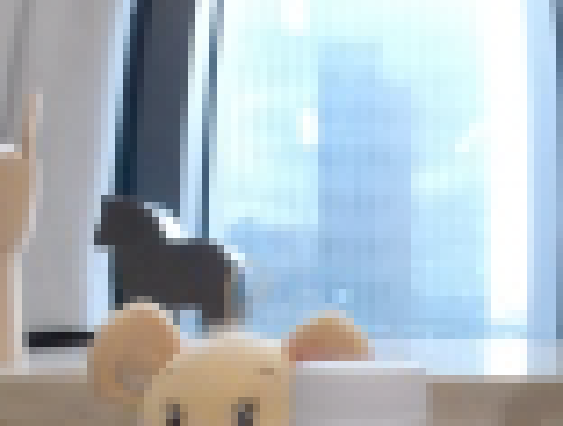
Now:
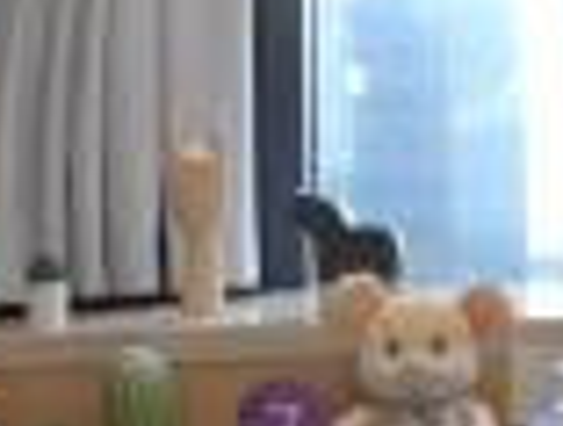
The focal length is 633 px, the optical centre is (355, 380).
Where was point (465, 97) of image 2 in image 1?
[388, 114]
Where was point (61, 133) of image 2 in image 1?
out of view
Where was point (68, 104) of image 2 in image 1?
out of view
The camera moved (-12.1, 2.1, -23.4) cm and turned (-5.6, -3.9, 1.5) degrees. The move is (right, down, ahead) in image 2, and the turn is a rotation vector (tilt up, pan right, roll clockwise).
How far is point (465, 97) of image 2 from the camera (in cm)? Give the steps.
Match in image 1: (388, 114)
Lens distortion: too large to triangulate
Depth ~ 126.6 cm
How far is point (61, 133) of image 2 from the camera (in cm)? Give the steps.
Match in image 1: out of view, so can't triangulate
Depth ~ 91.7 cm
